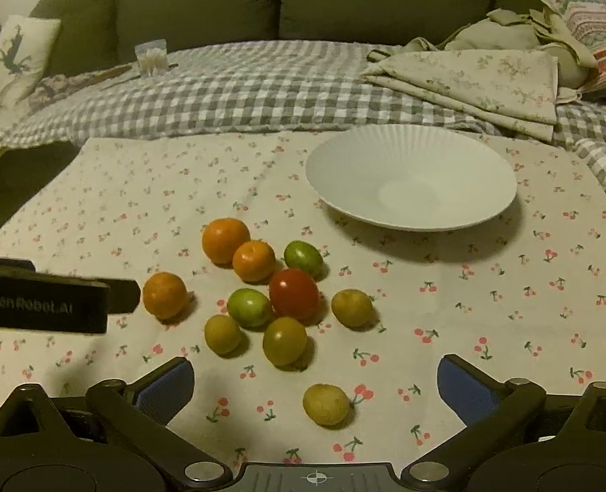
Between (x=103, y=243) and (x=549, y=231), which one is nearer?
(x=549, y=231)

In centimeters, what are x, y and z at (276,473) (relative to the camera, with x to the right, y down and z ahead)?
(-0.5, 3.7, 5.5)

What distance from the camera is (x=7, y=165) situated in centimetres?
73.7

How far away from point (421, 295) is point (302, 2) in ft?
3.100

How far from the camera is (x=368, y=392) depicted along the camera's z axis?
0.736 feet

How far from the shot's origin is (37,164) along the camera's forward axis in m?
0.700

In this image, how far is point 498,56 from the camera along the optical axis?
551mm

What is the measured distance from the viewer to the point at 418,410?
0.689 feet

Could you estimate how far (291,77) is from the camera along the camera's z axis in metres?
0.578

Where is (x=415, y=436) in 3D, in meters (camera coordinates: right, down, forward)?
(0.065, 0.111, 0.197)

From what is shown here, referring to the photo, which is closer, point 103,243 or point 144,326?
point 144,326

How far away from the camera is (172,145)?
562 millimetres

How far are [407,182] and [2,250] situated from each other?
0.527m

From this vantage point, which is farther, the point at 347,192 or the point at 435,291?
the point at 347,192

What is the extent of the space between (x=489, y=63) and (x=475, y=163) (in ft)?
1.054

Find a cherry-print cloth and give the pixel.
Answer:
(153, 200)

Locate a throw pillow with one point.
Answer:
(17,59)

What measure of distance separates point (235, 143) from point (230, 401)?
39.5 centimetres

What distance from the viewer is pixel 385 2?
32.33 inches

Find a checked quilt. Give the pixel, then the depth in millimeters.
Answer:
(240, 92), 565 millimeters
